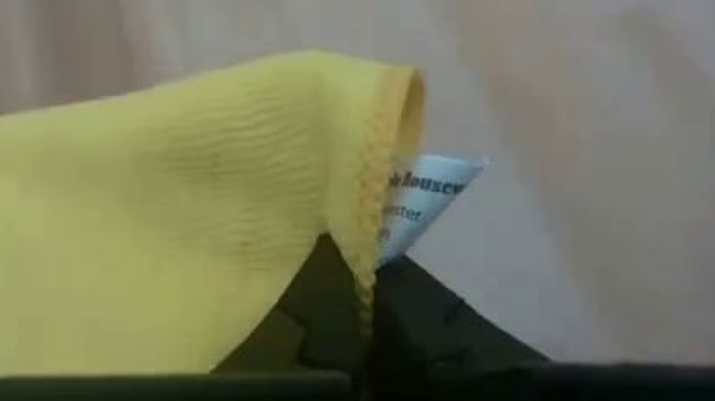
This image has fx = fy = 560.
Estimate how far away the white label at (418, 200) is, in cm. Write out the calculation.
Real size ≈ 1.1 cm
Endpoints: (393, 177), (438, 219)
Size in the image = √((438 − 393)² + (219 − 177)²) = 62 px
Distance = focal length × real size ÷ size in the image = 560 × 1.1 ÷ 62 = 9.9 cm
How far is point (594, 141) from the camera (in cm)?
15.1
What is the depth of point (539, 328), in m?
0.136
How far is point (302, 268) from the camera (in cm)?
8.8
